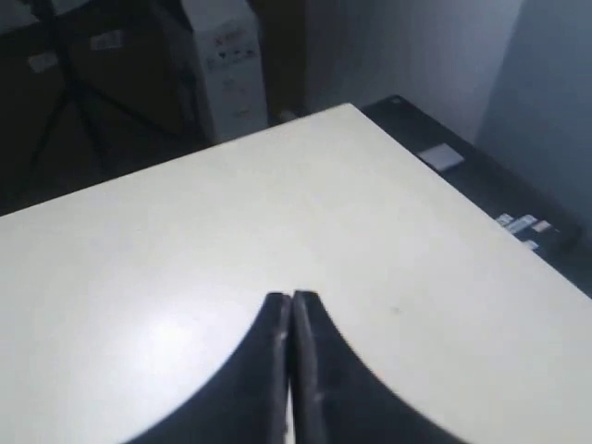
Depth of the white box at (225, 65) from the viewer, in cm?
148.0
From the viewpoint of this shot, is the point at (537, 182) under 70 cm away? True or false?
False.
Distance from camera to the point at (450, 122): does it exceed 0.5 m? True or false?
True.
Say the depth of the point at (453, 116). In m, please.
1.116
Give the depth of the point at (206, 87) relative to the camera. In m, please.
1.493
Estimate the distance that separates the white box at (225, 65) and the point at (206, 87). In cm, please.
9.3
